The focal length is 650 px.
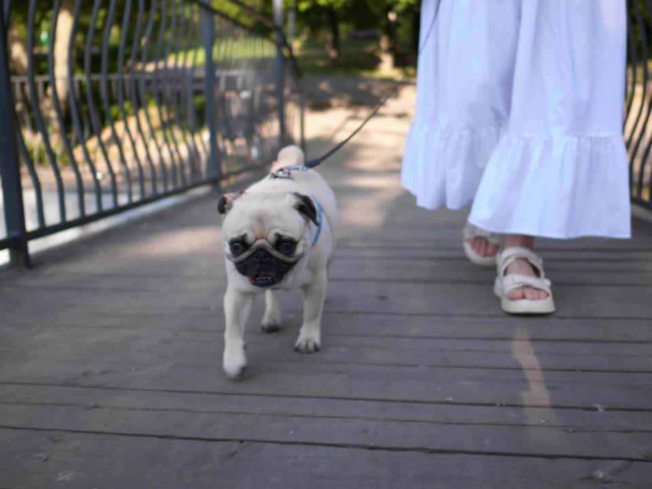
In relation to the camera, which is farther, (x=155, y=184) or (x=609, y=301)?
(x=155, y=184)

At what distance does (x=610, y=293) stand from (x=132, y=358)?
1770 mm

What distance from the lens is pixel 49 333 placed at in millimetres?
2127

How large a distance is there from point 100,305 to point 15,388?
0.72 meters

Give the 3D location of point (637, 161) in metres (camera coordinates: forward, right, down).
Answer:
(9.68, 4.63, -1.23)

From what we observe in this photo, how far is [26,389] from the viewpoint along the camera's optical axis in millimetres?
1710

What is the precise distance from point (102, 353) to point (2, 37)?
5.10 feet

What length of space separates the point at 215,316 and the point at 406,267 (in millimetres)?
1009

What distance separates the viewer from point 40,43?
18.9 metres

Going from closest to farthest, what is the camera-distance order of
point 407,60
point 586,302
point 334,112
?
point 586,302 < point 334,112 < point 407,60

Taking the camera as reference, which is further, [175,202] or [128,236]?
[175,202]

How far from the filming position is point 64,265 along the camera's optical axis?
2982mm

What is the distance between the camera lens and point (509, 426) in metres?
1.48

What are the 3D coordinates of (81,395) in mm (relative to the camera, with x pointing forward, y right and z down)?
(1672, -629, 388)

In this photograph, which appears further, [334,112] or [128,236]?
[334,112]

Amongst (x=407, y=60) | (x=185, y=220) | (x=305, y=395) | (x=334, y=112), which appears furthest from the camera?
(x=407, y=60)

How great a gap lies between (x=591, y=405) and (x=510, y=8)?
137 centimetres

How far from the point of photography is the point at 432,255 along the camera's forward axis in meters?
3.16

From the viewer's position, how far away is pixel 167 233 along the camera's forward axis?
3668 millimetres

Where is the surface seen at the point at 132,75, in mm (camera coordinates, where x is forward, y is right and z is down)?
(4176, -1239, -1087)

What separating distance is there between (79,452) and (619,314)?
178 centimetres

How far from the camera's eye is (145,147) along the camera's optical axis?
4148mm

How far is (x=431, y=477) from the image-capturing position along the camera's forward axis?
4.19 feet
